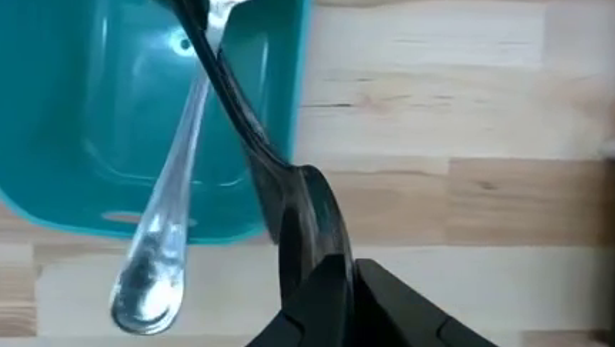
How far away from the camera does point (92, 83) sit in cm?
20.6

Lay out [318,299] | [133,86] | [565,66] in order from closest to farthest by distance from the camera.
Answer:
[318,299] < [133,86] < [565,66]

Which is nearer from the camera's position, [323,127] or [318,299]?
[318,299]

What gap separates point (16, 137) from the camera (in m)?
0.162

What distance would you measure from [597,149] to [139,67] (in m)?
0.225

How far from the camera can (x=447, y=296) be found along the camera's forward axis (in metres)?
0.228

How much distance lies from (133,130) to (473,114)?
159 mm

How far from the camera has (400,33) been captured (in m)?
0.221

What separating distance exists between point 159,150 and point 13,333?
0.109m

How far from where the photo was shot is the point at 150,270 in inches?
5.77

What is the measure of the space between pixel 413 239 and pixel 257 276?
3.05 inches

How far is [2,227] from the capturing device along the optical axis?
0.207 metres

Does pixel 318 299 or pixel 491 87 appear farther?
pixel 491 87

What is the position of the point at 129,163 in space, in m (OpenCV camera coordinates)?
(-0.080, -0.004, 0.209)

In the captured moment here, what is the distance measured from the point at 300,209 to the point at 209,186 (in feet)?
0.333

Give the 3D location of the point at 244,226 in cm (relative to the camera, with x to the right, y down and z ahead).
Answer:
(-2.2, 1.9, 16.1)

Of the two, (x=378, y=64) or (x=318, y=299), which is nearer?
(x=318, y=299)

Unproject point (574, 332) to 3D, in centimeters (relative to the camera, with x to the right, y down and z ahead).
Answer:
(13.9, 8.2, 23.5)

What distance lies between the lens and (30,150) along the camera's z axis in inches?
6.66

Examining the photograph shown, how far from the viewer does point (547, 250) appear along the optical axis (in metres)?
0.232

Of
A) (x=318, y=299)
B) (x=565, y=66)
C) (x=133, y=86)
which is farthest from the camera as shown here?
(x=565, y=66)

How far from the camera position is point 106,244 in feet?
0.693

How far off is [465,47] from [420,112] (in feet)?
0.124
